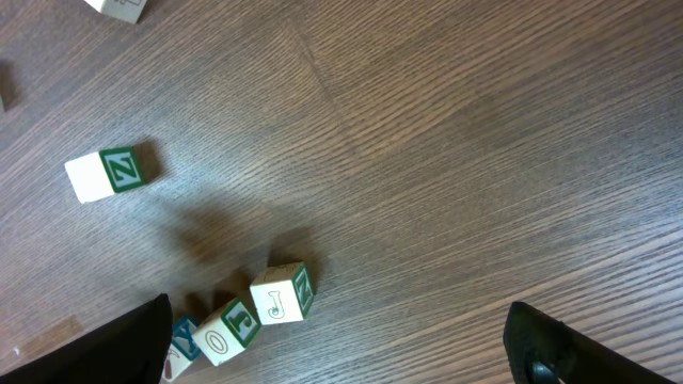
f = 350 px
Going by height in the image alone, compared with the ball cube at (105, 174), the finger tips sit lower.
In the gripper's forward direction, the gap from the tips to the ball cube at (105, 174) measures 14 cm.
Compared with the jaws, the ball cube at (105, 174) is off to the left.
